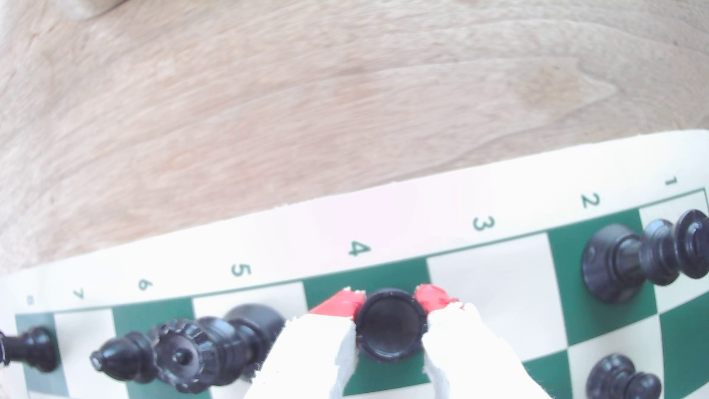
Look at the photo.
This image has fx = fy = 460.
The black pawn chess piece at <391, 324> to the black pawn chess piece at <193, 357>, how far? 2.0 inches
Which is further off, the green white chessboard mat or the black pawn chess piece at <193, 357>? the green white chessboard mat
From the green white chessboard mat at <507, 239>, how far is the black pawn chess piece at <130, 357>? 4.5 inches
